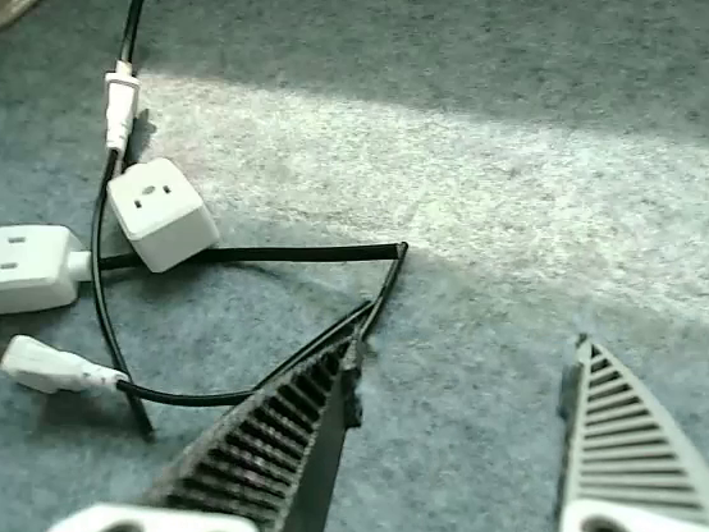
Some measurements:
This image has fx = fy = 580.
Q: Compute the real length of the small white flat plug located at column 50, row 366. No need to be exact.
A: 3 cm
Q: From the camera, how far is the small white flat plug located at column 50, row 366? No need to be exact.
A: 19 cm
